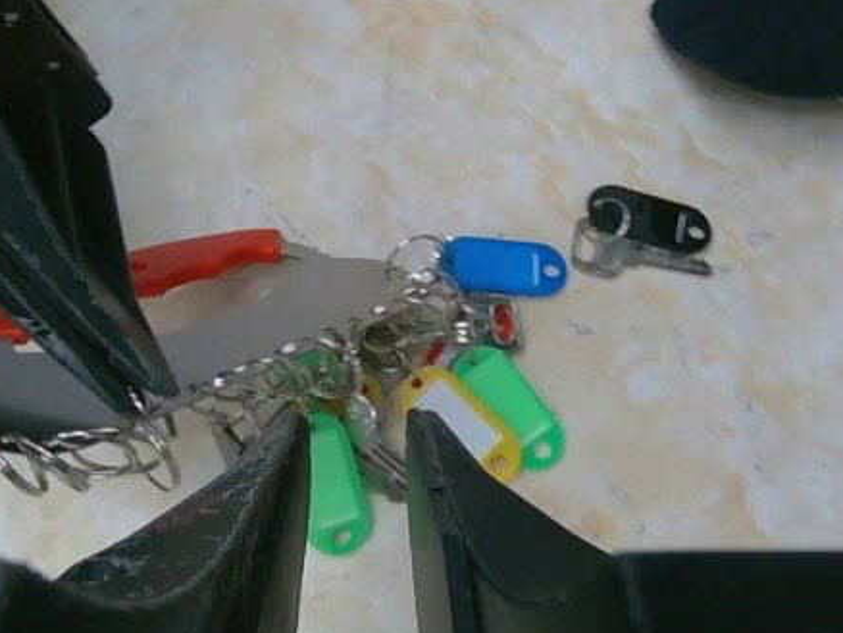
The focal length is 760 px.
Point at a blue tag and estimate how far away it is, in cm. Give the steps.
Position in the image: (485, 266)
Edges: (444, 264), (567, 269)
Apparent span = √((567 - 444)² + (269 - 264)²) = 123 px
Actual span ≈ 4.7 cm
Depth = focal length × actual span / apparent span = 760 × 4.7 / 123 = 29.0 cm
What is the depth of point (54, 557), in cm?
25.3
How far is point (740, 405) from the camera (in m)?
0.266
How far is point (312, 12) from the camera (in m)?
0.335
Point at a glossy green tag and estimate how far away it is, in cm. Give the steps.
Position in the image: (485, 368)
Edges: (470, 348), (555, 462)
Apparent span = √((555 - 470)² + (462 - 348)²) = 142 px
Actual span ≈ 4.9 cm
Depth = focal length × actual span / apparent span = 760 × 4.9 / 142 = 26.2 cm
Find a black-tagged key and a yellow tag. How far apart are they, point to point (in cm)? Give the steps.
Black-tagged key: pixel (664, 224), depth ≈ 28.8 cm
Yellow tag: pixel (434, 391), depth ≈ 26.3 cm
Difference across the image ≈ 10.9 cm
Depth difference = 28.8 - 26.3 = 2.5 cm
Straight-line distance = √(difference across the image² + depth difference²) = √(10.9² + 2.5²) = 11.2 cm
